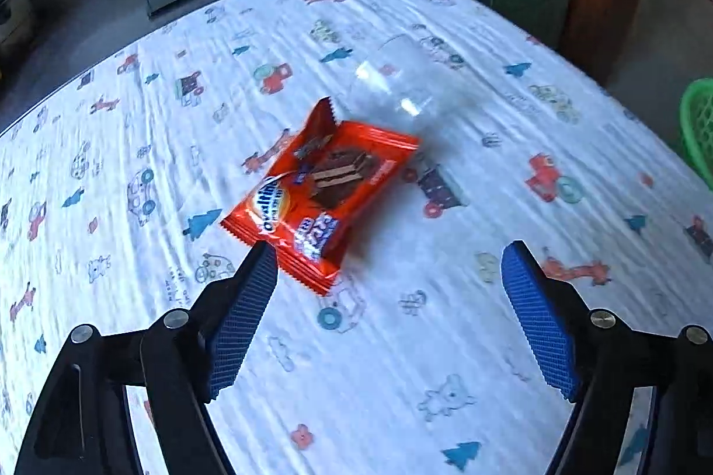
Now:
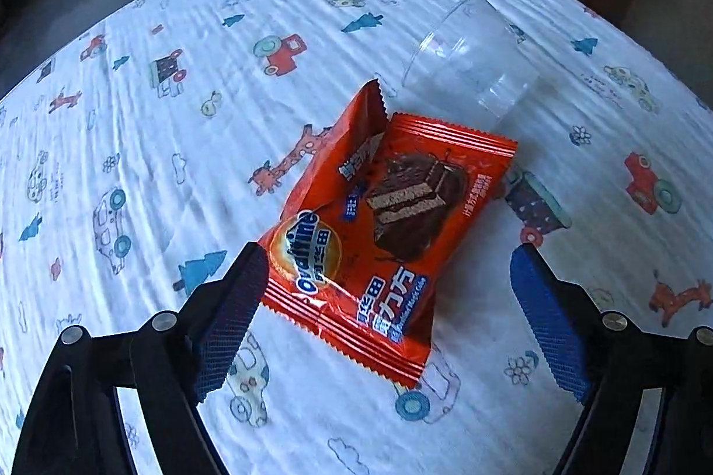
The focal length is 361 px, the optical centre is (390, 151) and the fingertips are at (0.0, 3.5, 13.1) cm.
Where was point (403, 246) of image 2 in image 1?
[328, 201]
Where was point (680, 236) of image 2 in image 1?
[576, 222]
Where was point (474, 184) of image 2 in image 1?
[382, 166]
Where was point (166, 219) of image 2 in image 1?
[182, 190]
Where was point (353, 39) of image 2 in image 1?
[327, 68]
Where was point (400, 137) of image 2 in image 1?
[343, 136]
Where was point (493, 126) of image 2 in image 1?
[417, 131]
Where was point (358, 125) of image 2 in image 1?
[312, 127]
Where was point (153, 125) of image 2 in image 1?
[177, 126]
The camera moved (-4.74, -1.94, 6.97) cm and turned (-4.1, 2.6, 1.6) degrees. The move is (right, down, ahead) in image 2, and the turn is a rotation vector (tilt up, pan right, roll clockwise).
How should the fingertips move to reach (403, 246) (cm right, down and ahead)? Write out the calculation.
Same point in image 1: (328, 201)
Lens distortion: small
With the camera's turn undone = (328, 201) rotated by (4.1, -2.6, -1.6) degrees = (313, 177)
Parallax in x = 313 - 403 = -90 px
Pixels from centre = 313 - 390 = -77 px
Depth = (focal length * move right - pixels from centre * move ahead) / parallax = (361 * (-4.74) - (-77) * 6.97) / (-90) = (-1711.14 - (-536.69)) / (-90) = -1174.45 / (-90) = 13.0 cm
Right of the camera = (x - centre x) * depth / focal length = (403 - 390) * 13.0 / 361 = 0.5 cm
Down from the camera = (y - centre y) * depth / focal length = (246 - 151) * 13.0 / 361 = 3.4 cm
Offset = (right, down, depth) - fingertips = (0.5, 3.4, 13.0) - (0.0, 3.5, 13.1) = (0.5, -0.1, -0.1) cm
Would closing now pinch that exact spot? yes
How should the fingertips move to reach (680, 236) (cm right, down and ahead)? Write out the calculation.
Same point in image 1: (576, 222)
Lens distortion: too large to triangulate
Estimated depth ~ 14.7 cm
Right of the camera ~ 16.0 cm
Down from the camera ~ 4.7 cm
Offset = (right, down, depth) - fingertips = (16.0, 4.7, 14.7) - (0.0, 3.5, 13.1) = (16.0, 1.2, 1.6) cm
Would closing now pinch that exact spot? no
